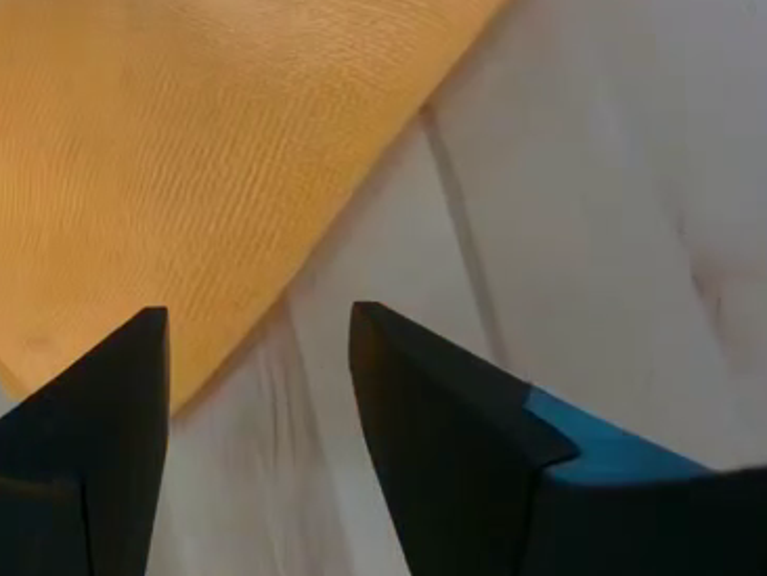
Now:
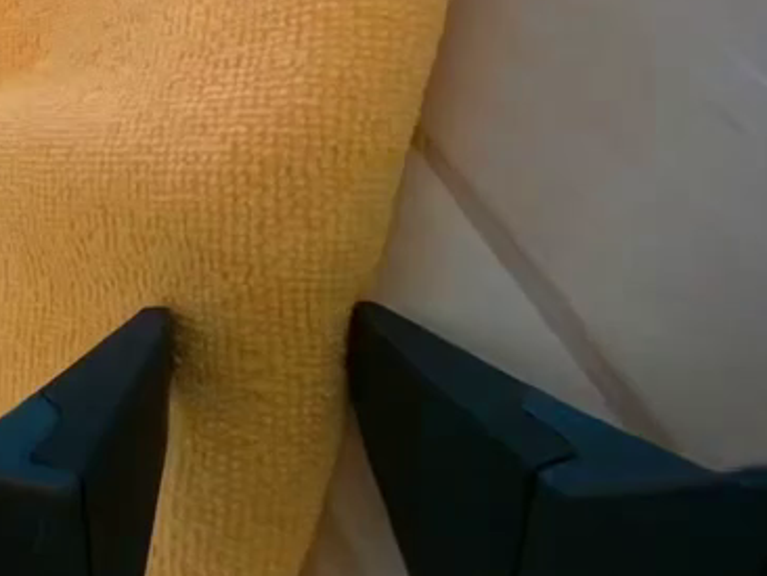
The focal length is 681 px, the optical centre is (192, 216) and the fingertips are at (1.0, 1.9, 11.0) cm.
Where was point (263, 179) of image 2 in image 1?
[340, 94]
